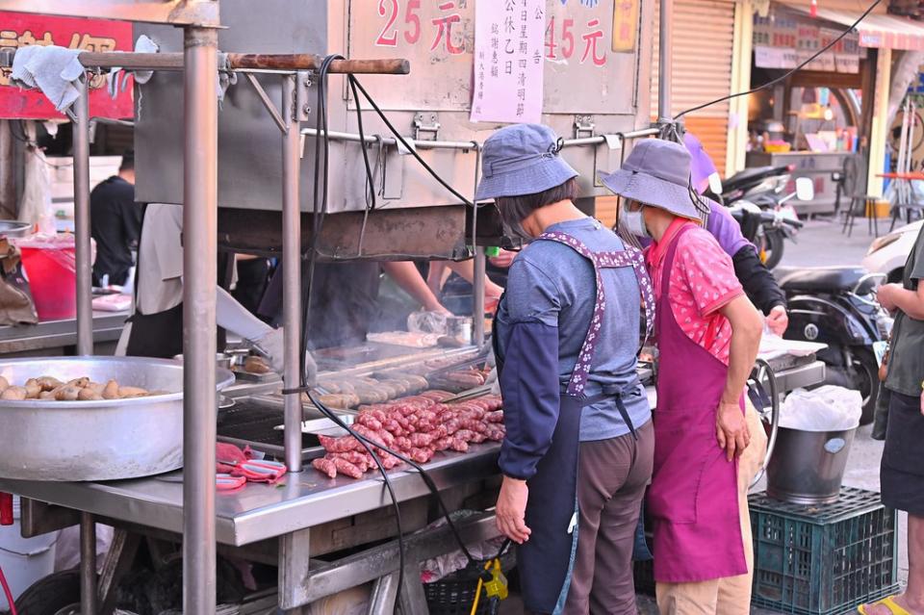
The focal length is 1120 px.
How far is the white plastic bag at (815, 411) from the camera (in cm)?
506.6
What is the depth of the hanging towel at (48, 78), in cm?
332.0
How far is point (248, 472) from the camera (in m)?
3.217
